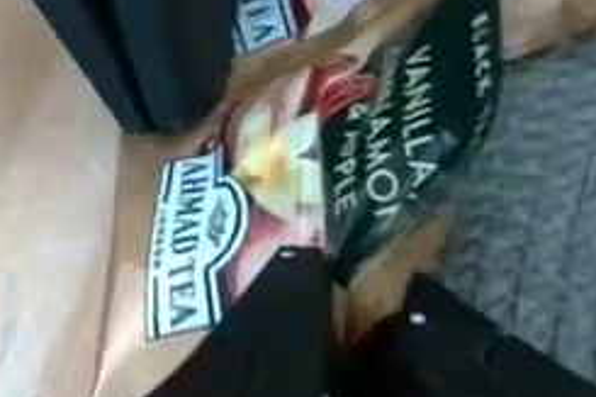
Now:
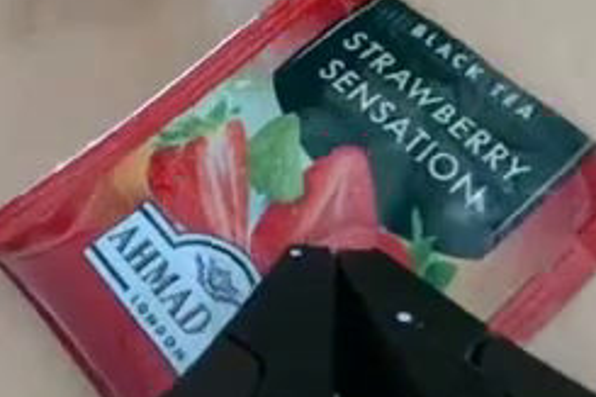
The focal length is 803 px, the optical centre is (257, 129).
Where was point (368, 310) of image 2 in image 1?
on the gripper
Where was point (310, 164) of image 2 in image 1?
out of view
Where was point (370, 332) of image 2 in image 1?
on the gripper
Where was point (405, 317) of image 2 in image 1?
on the gripper
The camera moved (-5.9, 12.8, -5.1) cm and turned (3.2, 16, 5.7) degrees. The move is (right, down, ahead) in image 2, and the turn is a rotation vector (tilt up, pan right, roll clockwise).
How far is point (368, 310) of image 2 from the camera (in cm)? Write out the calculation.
Same point in image 1: it moves with the camera, so can't triangulate
Depth ≈ 8.4 cm
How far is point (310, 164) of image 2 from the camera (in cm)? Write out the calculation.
Same point in image 1: out of view, so can't triangulate
Depth ≈ 11.1 cm
